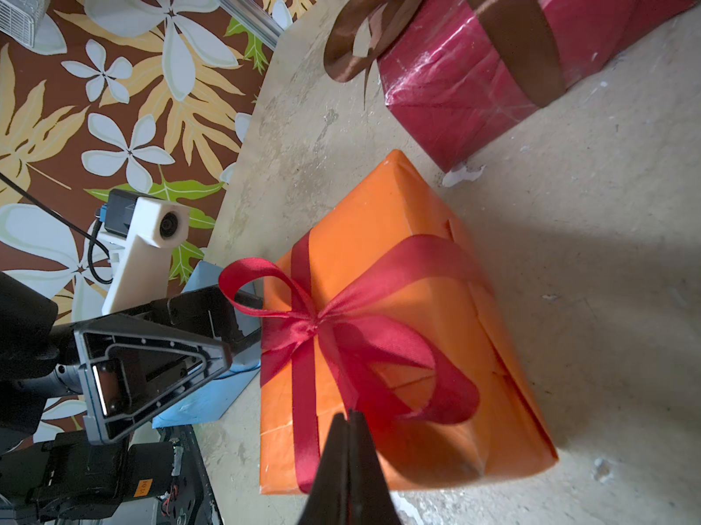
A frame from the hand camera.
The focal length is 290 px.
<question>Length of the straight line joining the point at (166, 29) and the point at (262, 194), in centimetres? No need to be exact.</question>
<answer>41 centimeters</answer>
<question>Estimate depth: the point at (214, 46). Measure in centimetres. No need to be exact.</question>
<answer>64 centimeters</answer>
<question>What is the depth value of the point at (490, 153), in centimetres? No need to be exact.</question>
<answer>20 centimeters</answer>
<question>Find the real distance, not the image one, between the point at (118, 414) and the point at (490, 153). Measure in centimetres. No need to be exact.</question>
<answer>27 centimeters</answer>
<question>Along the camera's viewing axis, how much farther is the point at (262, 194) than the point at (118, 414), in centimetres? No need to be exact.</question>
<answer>32 centimeters</answer>
